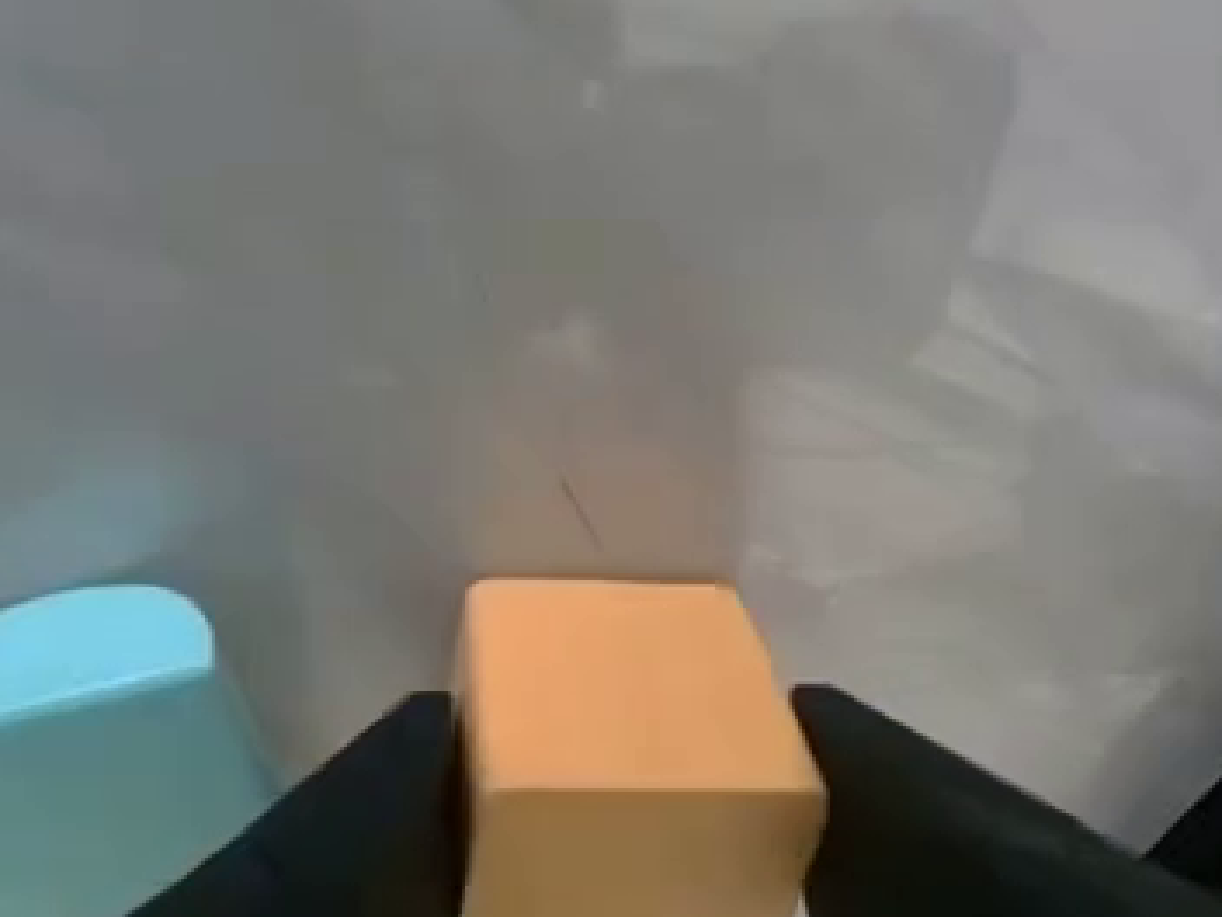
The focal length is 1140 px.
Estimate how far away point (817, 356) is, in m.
0.109
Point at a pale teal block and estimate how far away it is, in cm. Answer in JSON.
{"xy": [50, 793], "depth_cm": 10.8}
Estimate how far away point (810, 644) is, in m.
0.129
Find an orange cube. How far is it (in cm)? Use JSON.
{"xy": [619, 824], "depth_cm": 9.2}
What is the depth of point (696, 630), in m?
0.111
